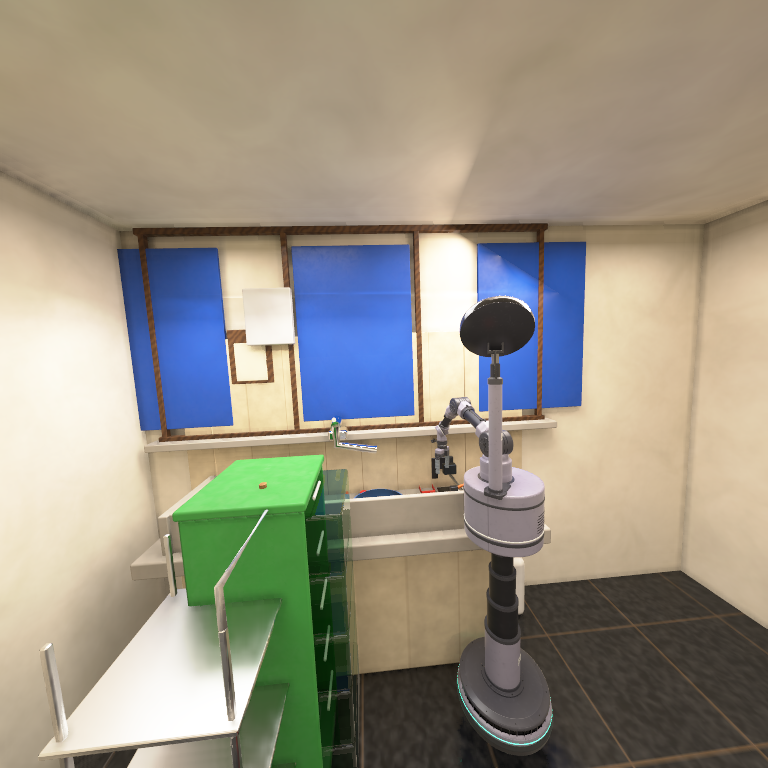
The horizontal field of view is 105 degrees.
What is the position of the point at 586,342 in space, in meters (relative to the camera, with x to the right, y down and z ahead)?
(1.482, -0.304, 2.129)

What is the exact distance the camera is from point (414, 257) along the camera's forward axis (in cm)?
193.9

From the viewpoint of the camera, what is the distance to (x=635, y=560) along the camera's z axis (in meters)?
2.342

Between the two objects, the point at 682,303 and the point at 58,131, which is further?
the point at 682,303

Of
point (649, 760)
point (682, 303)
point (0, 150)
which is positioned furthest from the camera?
point (682, 303)

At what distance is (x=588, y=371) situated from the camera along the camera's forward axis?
215.3 cm

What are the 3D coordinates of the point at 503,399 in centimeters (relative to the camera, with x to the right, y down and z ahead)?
(85.8, 11.1, 208.8)

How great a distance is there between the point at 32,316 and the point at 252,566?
151.6cm

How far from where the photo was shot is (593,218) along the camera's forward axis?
1935 millimetres

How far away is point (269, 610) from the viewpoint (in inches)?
38.72

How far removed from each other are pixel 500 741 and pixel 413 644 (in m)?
0.562

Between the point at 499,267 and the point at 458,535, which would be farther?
the point at 499,267

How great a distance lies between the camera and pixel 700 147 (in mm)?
1268

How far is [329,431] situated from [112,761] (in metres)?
1.821

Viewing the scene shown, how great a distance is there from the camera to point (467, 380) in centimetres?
205.8

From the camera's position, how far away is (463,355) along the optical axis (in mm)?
2038

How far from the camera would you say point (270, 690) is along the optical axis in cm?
104.6

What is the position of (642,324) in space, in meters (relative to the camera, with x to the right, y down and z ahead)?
(1.908, -0.439, 2.146)

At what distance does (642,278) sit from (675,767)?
2.658 m

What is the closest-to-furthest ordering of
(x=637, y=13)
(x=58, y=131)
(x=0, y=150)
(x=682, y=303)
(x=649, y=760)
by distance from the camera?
(x=637, y=13) < (x=58, y=131) < (x=0, y=150) < (x=649, y=760) < (x=682, y=303)

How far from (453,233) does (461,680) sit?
8.337ft

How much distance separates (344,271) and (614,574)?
313.7cm
